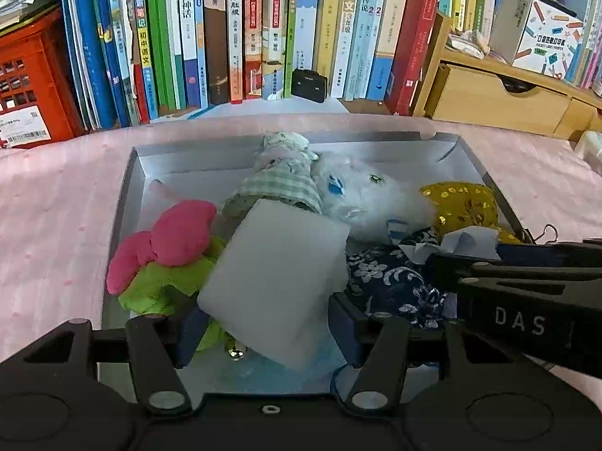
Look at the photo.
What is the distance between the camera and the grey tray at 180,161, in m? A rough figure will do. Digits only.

0.27

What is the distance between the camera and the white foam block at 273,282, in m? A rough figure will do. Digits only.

0.14

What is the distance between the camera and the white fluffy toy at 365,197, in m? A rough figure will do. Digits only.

0.21

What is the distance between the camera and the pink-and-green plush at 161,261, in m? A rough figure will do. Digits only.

0.16

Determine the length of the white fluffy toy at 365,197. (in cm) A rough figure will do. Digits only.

7

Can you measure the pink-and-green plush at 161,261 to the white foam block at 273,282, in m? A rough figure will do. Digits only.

0.06

